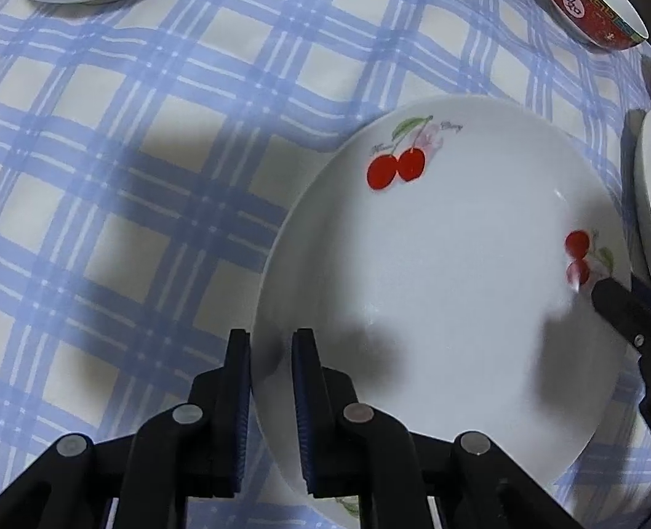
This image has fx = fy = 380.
Prompt: Is the spot at (111,276) in front of the spot at (587,220), as seen from the camera?
Response: Yes

Prompt: How far is the spot at (111,276) from the spot at (47,202)? (in m)
Response: approx 0.045 meters

Prompt: Checking: how far is the spot at (506,316) from the spot at (587,220)? (in m)
Response: It's about 0.065 meters.

Prompt: How much farther from the viewer is the spot at (506,316) than the spot at (47,202)? (in m)
Response: Looks like 0.038 meters.

